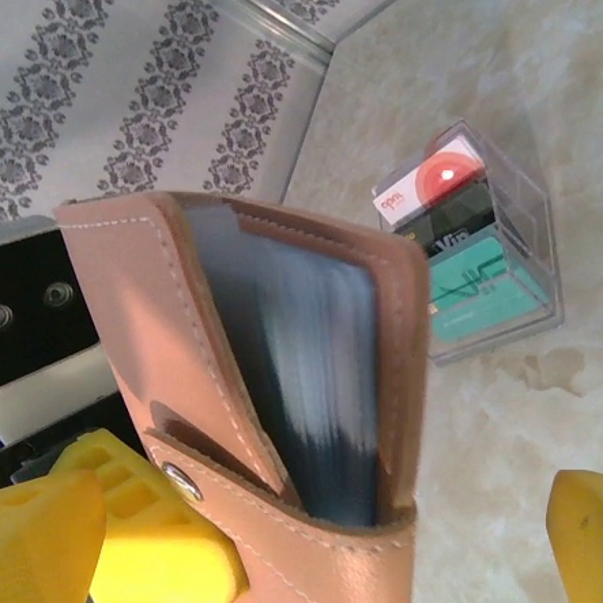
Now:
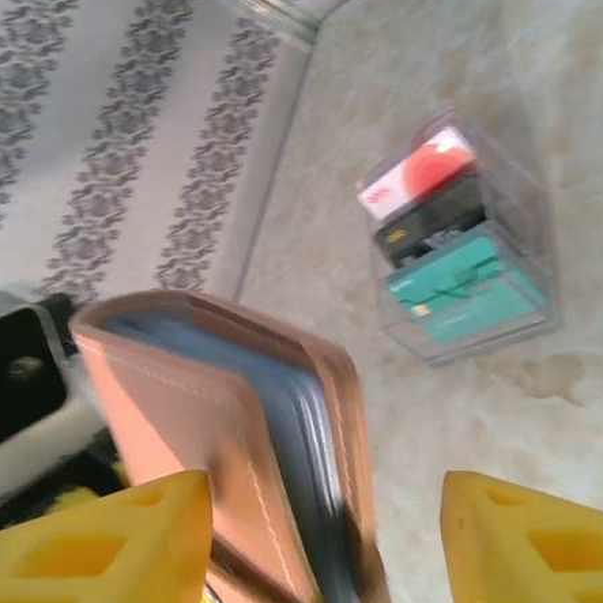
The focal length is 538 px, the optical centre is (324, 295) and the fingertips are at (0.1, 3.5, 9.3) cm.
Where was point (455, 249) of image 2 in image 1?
[463, 250]
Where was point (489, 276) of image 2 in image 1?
[495, 275]
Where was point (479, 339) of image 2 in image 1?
[485, 336]
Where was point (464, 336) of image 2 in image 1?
[470, 334]
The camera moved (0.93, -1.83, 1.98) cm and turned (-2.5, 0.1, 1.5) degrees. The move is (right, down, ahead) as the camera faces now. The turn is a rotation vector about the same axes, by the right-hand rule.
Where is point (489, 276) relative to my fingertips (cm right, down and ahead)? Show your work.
Match in image 1: (495, 275)
Lens distortion: small
With the camera's turn undone = (495, 275) rotated by (2.5, -0.1, -1.5) degrees = (494, 247)
Parallax in y = 247 - 276 = -29 px
Pixels from centre = 247 - 295 = -48 px
Depth = (focal length · move down - pixels from centre · move ahead) / parallax = (538 · (-1.83) - (-48) · 1.98) / (-29) = (-984.54 - (-95.04)) / (-29) = -889.5 / (-29) = 30.7 cm
Right of the camera = (x - centre x) · depth / focal length = (489 - 324) · 30.7 / 538 = 9.4 cm
Down from the camera = (y - centre y) · depth / focal length = (276 - 295) · 30.7 / 538 = -1.1 cm
Offset = (right, down, depth) - fingertips = (9.4, -1.1, 30.7) - (0.1, 3.5, 9.3) = (9.3, -4.6, 21.4) cm
Is that point where the fingertips would close? no
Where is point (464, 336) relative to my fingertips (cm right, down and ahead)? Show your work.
Match in image 1: (470, 334)
Lens distortion: small
With the camera's turn undone = (470, 334) rotated by (2.5, -0.1, -1.5) degrees = (469, 307)
Parallax in y = 307 - 336 = -29 px
Pixels from centre = 307 - 295 = 12 px
Depth = (focal length · move down - pixels from centre · move ahead) / parallax = (538 · (-1.83) - 12 · 1.98) / (-29) = (-984.54 - 23.76) / (-29) = -1008.3 / (-29) = 34.8 cm
Right of the camera = (x - centre x) · depth / focal length = (464 - 324) · 34.8 / 538 = 9.1 cm
Down from the camera = (y - centre y) · depth / focal length = (336 - 295) · 34.8 / 538 = 2.7 cm
Offset = (right, down, depth) - fingertips = (9.1, 2.7, 34.8) - (0.1, 3.5, 9.3) = (9.0, -0.8, 25.5) cm
Is that point where the fingertips would close? no
